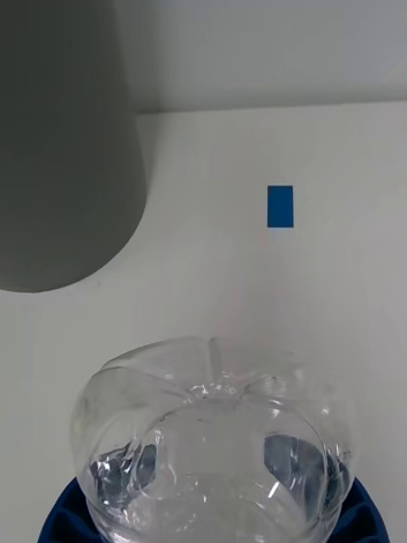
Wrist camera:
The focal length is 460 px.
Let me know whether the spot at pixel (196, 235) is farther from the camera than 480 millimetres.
no
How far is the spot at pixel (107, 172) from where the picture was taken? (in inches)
From where the picture was taken, the spot at pixel (107, 172) is about 10.7 inches away.
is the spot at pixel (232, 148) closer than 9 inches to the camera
no
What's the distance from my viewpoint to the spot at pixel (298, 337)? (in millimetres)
From the lens, the spot at pixel (298, 337) is about 285 millimetres away.
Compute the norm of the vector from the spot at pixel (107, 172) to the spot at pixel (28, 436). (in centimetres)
A straight line from the spot at pixel (107, 172) to the spot at pixel (28, 436) would be 16.6 centimetres long.
